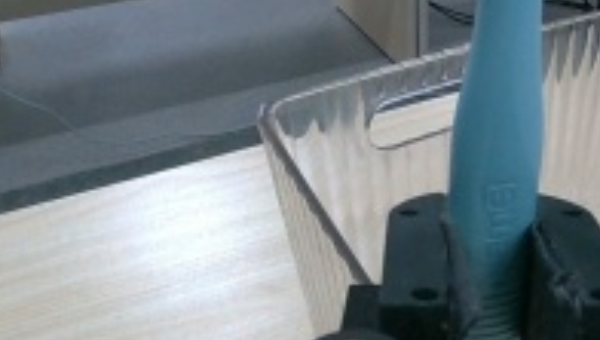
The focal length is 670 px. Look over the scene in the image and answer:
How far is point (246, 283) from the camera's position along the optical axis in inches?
11.14

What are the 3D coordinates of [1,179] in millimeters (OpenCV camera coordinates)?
(-650, 24, 1637)

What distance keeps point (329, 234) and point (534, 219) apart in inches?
1.32

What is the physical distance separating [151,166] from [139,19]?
0.89 m

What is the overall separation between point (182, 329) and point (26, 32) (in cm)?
225.9

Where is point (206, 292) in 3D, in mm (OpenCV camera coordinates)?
(-37, 50, 282)

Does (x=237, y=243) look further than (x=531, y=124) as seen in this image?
Yes

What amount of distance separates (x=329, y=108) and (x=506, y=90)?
81mm

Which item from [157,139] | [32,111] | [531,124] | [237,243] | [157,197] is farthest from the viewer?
[32,111]

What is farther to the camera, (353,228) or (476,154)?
(353,228)

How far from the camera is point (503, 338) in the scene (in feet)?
0.30

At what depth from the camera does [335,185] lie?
174 mm

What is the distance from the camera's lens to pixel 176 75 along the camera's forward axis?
1968mm

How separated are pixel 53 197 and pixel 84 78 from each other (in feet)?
1.82

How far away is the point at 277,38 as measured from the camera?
2101 mm

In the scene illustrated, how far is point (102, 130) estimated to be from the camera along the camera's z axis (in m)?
1.77

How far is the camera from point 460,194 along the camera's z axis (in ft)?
0.30

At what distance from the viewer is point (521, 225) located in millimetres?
90

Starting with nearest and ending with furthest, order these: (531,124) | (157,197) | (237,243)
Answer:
(531,124), (237,243), (157,197)

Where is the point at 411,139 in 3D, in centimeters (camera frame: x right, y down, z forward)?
(3.0, -0.8, 17.7)

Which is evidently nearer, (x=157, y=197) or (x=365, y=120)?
(x=365, y=120)

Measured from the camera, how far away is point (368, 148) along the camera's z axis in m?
0.17

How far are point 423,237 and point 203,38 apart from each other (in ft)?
6.97
